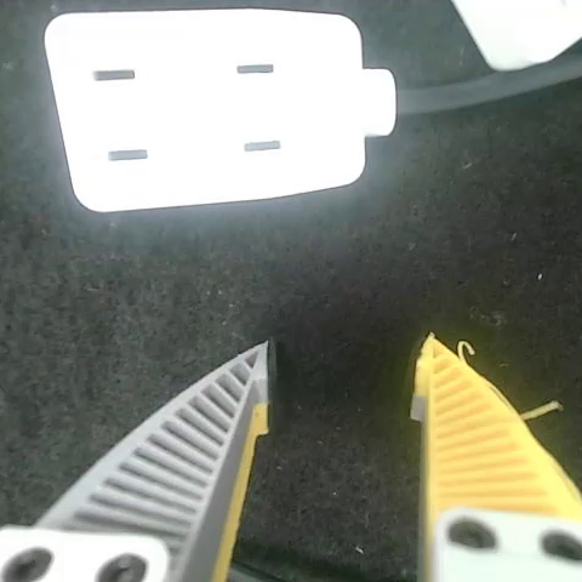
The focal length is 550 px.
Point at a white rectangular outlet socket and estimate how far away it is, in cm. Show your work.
Location: (214, 102)
Edges: (58, 115), (394, 89)
Span in pixels = √((394 - 58)² + (115 - 89)²) = 337 px
True span ≈ 5.5 cm
Distance from the camera = focal length × true span / span in pixels = 550 × 5.5 / 337 = 9.0 cm
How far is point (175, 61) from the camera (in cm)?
8.5
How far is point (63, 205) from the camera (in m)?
0.109
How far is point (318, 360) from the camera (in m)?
0.123
